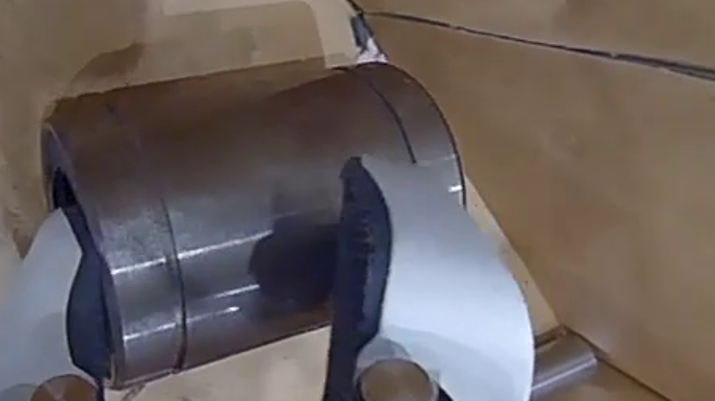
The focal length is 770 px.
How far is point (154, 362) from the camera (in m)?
0.134
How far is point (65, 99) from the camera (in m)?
0.146
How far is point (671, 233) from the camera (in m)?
0.144
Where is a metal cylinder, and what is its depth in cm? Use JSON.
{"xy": [200, 186], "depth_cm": 13.1}
